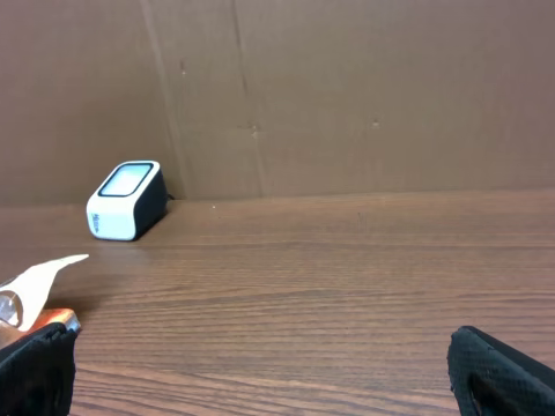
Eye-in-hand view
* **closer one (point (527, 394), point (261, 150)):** Point (527, 394).
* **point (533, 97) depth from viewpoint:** 521 mm.
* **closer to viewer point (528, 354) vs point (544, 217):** Point (528, 354).
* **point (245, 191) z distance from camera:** 674 mm.
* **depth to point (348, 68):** 553 mm.
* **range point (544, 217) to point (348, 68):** 332 mm.
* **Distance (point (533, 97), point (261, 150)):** 402 mm.
